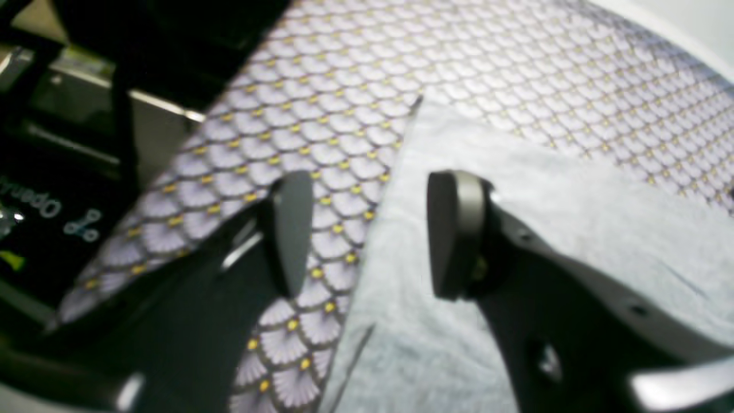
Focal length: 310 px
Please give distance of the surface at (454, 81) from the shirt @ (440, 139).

87 millimeters

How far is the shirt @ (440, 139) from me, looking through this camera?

310 millimeters

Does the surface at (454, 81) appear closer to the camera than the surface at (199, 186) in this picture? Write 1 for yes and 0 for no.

0

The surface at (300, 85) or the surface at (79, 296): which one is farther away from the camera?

the surface at (300, 85)

